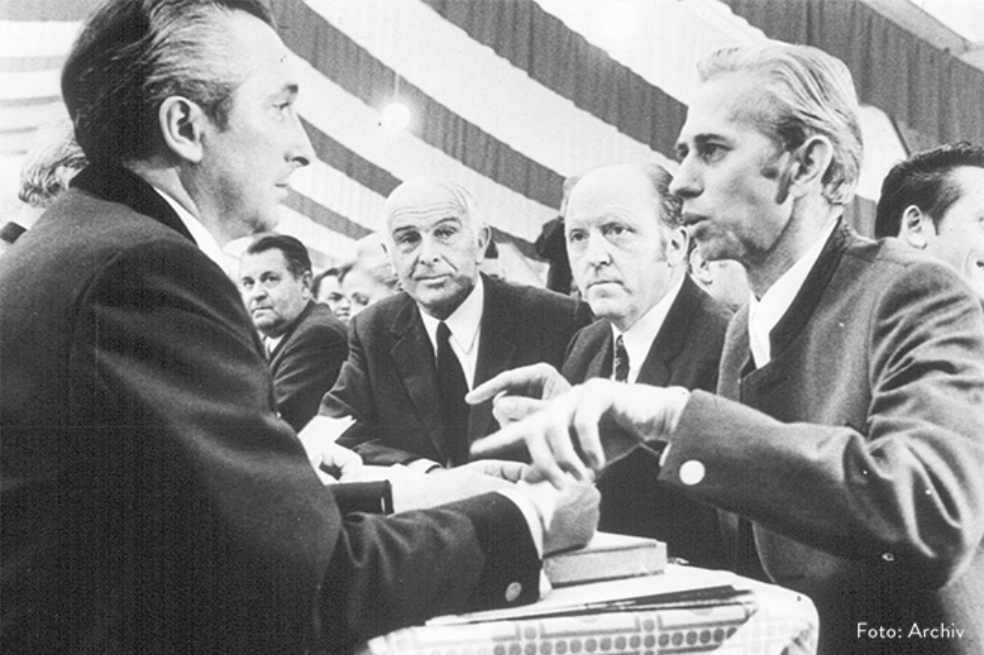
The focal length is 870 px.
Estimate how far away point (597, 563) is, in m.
0.958
